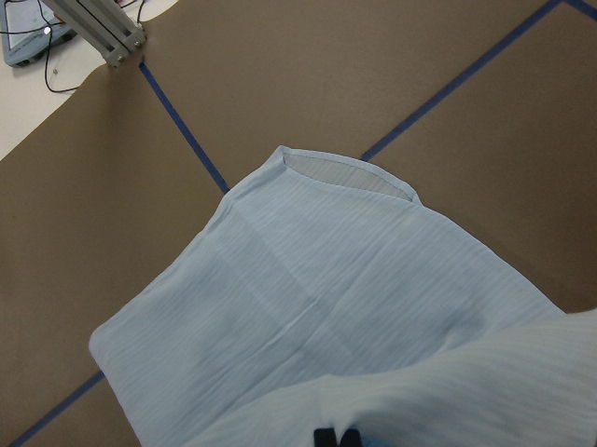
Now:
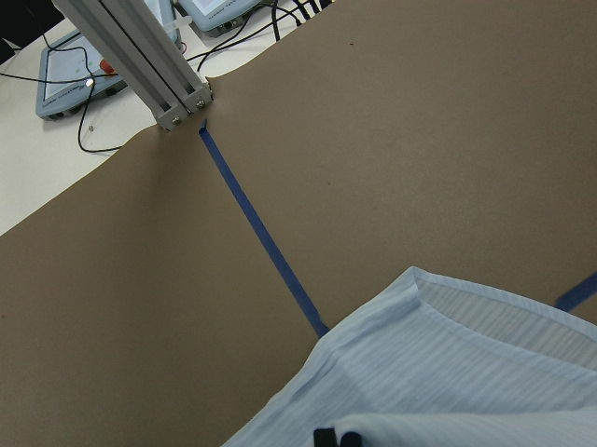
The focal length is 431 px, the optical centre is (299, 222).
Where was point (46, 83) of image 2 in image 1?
[9, 34]
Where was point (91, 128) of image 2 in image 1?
[55, 72]
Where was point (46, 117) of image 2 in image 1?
[14, 65]
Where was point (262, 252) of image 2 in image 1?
[188, 149]
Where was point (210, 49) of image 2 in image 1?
out of view
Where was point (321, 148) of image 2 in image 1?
[226, 71]
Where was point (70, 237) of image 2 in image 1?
[51, 156]
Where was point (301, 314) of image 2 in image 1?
[214, 185]
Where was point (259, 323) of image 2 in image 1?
[188, 194]
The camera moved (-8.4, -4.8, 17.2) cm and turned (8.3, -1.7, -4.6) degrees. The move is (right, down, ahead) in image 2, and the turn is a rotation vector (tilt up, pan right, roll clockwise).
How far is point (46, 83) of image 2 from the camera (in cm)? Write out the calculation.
In image 1: (9, 34)
Lens distortion: small
Without the rotation = (9, 34) rotated by (-8.3, 1.7, 4.6) degrees = (54, 87)
Disparity in x = 54 - 46 = 8 px, too small to triangulate
Estimated depth ≈ 81.6 cm
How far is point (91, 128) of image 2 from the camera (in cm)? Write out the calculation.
In image 1: (55, 72)
Lens distortion: small
Without the rotation = (55, 72) rotated by (-8.3, 1.7, 4.6) degrees = (91, 124)
Disparity in y = 124 - 128 = -4 px, too small to triangulate
Estimated depth ≈ 74.0 cm
